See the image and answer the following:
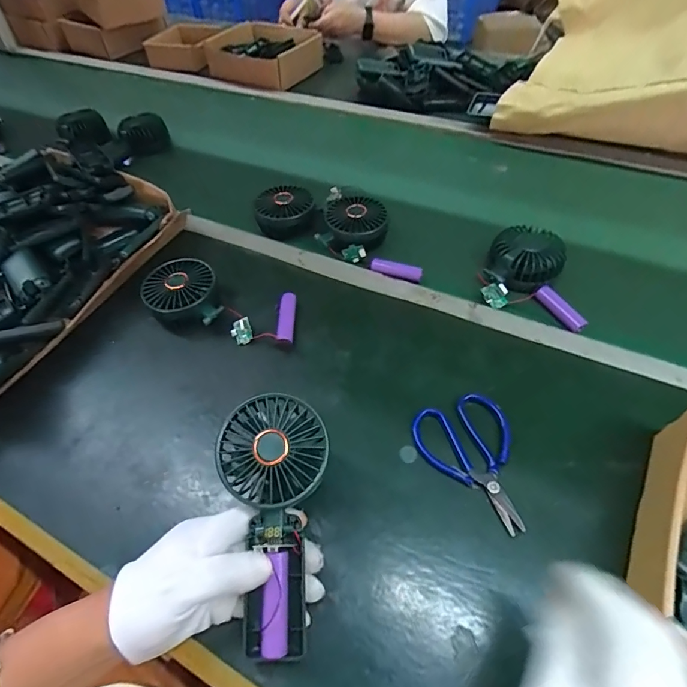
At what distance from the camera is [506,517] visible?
366mm

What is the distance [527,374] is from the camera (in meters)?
0.451

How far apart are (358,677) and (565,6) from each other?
117.7 centimetres

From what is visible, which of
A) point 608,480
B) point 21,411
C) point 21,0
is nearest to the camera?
point 608,480

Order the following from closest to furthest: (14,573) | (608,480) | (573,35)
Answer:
1. (608,480)
2. (14,573)
3. (573,35)

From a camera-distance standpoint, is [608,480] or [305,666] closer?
[305,666]

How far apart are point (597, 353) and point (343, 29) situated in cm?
107.0

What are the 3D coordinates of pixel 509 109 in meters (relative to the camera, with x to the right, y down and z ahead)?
(0.282, -0.398, 0.736)

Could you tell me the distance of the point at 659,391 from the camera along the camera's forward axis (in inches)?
17.13

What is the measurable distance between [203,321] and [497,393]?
1.077ft

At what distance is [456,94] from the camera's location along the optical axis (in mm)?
871

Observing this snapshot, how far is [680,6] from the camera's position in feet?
2.464

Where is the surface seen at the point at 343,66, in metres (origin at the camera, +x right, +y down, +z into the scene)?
(-0.002, -0.652, 1.000)

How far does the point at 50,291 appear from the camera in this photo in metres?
0.504

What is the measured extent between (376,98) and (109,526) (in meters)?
0.906

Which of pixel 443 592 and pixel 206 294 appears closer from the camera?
pixel 443 592

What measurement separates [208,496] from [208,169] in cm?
60.8

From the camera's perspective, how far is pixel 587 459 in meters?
0.397

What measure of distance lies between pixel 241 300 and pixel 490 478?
13.51 inches

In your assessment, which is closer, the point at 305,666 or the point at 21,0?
the point at 305,666

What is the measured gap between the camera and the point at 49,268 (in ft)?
1.768

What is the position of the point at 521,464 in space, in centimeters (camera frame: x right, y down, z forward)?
(16.0, 10.9, 39.3)

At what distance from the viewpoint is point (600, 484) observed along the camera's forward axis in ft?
1.249
